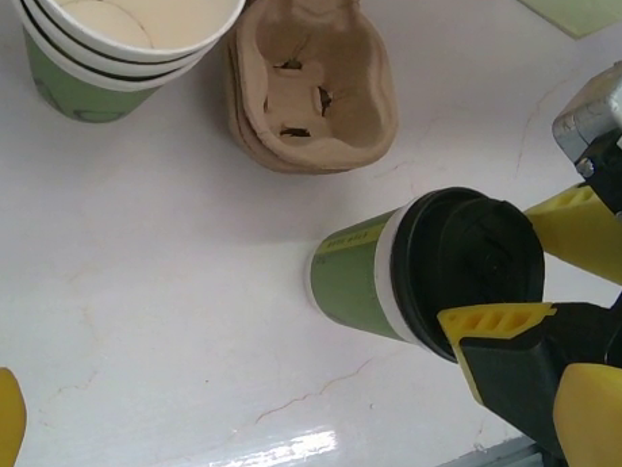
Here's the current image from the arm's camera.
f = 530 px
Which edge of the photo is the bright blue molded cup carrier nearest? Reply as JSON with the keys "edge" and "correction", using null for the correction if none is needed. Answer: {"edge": "top", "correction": "The molded cup carrier is brown, not bright blue."}
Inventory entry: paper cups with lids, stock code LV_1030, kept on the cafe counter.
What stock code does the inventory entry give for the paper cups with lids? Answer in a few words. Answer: LV_1030
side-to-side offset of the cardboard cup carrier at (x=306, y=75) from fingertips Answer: 1.4 cm to the right
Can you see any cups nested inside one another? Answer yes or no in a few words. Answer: Yes, at the upper left.
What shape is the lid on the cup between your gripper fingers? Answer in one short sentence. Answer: The lid is round.
